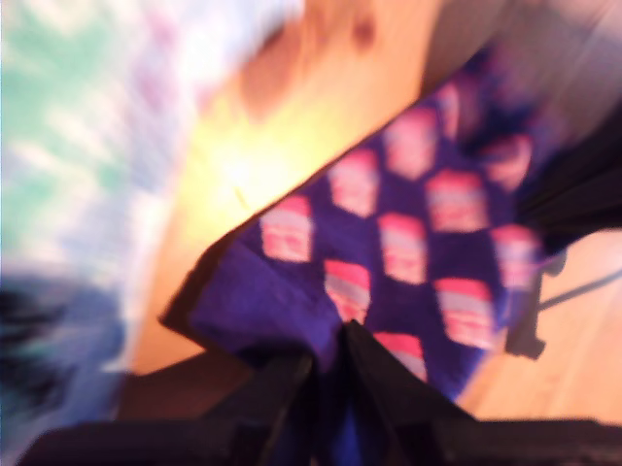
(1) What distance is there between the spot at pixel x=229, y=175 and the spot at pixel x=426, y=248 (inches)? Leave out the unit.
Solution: 2.8
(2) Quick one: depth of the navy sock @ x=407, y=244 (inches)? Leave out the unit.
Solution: 5.8
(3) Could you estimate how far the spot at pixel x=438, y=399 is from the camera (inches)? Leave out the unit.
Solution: 3.4
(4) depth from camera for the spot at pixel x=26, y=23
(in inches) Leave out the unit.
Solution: 5.0
